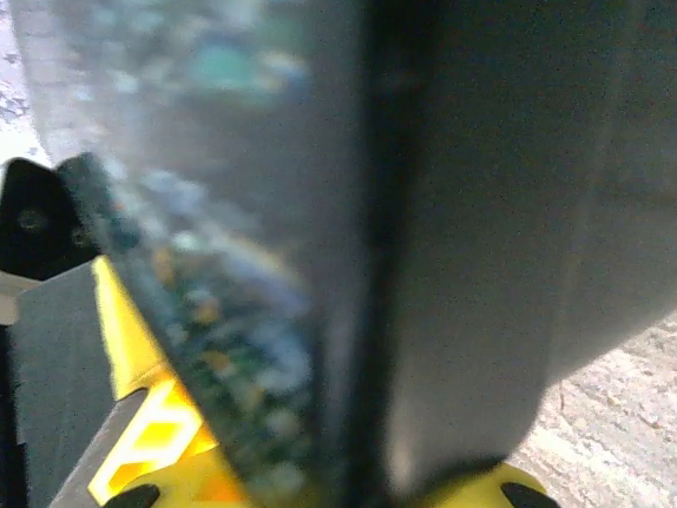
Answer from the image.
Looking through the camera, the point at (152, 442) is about 97 mm away.
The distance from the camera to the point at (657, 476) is 94 mm.
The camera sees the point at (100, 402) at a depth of 88 mm.
